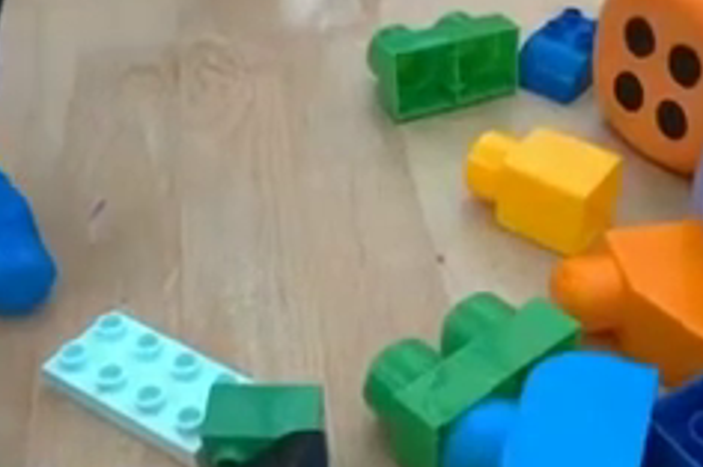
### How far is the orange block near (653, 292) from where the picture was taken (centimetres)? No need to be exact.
Maybe 32 centimetres.

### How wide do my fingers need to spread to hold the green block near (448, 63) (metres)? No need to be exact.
I'd say 0.04 metres.

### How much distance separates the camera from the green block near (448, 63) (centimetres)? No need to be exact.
Around 43 centimetres.

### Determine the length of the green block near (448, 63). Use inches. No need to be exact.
About 3 inches.

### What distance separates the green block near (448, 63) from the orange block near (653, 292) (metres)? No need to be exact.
approx 0.17 metres

